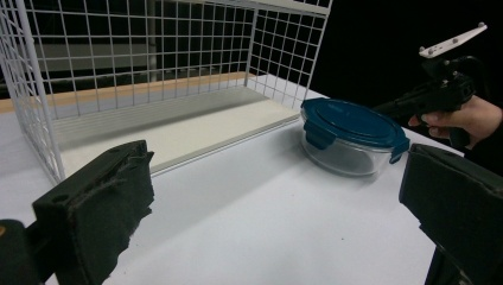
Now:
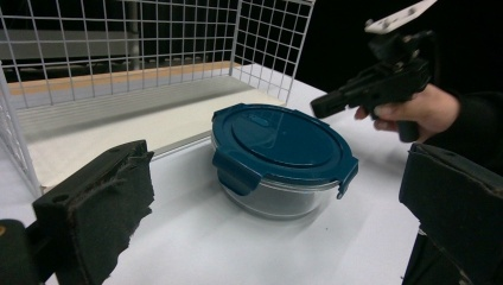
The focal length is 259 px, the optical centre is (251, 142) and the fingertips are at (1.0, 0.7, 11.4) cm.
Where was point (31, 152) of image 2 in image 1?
[63, 161]
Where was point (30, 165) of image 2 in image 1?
[62, 173]
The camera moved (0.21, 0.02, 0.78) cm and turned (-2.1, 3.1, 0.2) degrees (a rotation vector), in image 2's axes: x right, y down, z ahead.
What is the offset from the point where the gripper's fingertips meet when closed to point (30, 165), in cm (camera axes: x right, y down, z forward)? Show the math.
Match in image 1: (62, 173)
Lens distortion: small
Without the rotation = (62, 173) rotated by (2.1, -3.1, -0.2) degrees = (41, 165)
Parallax in x = 41 - 30 = 11 px
Pixels from centre = 41 - 251 = -210 px
Depth = (focal length * move right - pixels from centre * move ahead) / parallax = (259 * 0.21 - (-210) * 0.78) / 11 = (54.39 - (-163.8)) / 11 = 218.19 / 11 = 19.8 cm
Right of the camera ~ -17.2 cm
Down from the camera ~ 1.8 cm
From the fingertips = (right, down, depth) - fingertips = (-17.2, 1.8, 19.8) - (1.0, 0.7, 11.4) = (-18.2, 1.1, 8.4) cm
Between the fingers? no
